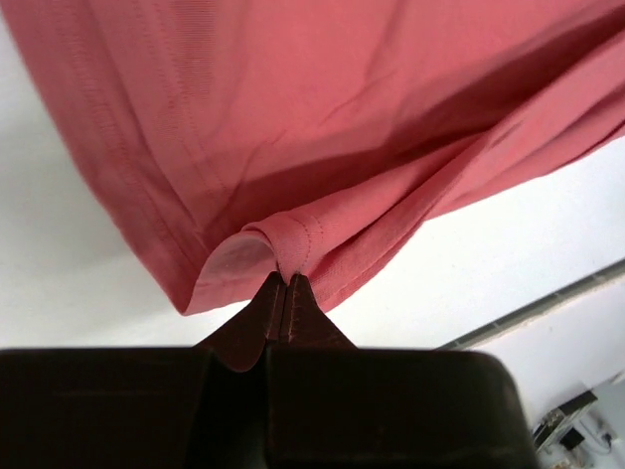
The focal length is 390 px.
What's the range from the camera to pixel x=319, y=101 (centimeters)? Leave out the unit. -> 18.2
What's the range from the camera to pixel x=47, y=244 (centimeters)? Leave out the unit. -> 17.6
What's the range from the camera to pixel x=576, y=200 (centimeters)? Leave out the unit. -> 33.4
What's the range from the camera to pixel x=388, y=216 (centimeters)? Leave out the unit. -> 20.3
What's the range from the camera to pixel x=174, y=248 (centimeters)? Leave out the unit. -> 19.5
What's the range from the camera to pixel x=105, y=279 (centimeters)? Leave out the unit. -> 20.0
